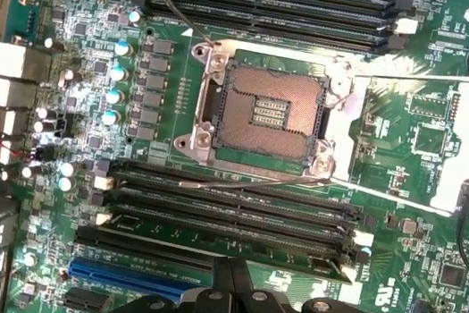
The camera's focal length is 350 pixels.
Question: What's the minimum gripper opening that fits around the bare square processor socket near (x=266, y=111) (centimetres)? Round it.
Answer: 6

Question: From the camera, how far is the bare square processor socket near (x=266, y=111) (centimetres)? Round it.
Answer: 21

